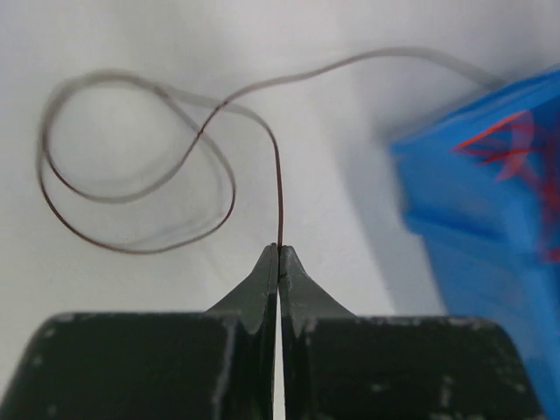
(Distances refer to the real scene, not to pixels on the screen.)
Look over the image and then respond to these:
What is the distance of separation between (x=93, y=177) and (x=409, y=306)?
0.815 feet

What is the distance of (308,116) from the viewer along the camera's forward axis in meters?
0.233

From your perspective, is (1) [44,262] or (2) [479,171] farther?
(1) [44,262]

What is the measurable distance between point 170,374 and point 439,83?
27.3cm

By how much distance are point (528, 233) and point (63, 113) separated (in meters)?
0.259

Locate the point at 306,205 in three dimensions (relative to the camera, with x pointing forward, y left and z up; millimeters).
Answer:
(243, -17, 5)

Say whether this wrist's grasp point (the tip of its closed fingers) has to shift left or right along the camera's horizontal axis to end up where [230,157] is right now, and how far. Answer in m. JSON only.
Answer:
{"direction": "left", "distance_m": 0.033}

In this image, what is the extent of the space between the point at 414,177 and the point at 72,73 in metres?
0.229

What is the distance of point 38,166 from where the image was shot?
20.6cm

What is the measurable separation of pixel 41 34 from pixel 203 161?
11.5cm

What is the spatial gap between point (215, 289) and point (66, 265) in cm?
9.7

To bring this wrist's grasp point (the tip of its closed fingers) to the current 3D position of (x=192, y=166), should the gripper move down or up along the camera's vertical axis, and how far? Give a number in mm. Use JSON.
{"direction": "up", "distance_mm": 48}

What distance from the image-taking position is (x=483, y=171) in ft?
0.544

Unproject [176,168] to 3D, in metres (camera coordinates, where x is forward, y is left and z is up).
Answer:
(0.222, 0.069, 0.029)

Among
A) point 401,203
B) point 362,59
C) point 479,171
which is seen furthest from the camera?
point 401,203

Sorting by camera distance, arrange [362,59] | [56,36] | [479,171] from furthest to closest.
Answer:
[362,59]
[56,36]
[479,171]

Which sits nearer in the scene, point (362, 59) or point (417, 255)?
point (362, 59)

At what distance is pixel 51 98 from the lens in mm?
201

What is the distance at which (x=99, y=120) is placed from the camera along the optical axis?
0.683 ft

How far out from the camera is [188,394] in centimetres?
3.0

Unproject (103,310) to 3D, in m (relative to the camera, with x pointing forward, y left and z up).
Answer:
(0.226, 0.120, -0.065)

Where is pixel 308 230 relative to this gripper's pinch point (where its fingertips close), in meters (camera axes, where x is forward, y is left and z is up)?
(0.096, -0.020, 0.005)

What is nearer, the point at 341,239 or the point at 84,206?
the point at 84,206

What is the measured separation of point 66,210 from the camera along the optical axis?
21.2 centimetres

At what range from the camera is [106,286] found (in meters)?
0.224

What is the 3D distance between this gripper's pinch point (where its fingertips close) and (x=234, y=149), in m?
0.102

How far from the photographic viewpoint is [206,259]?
23.5 cm
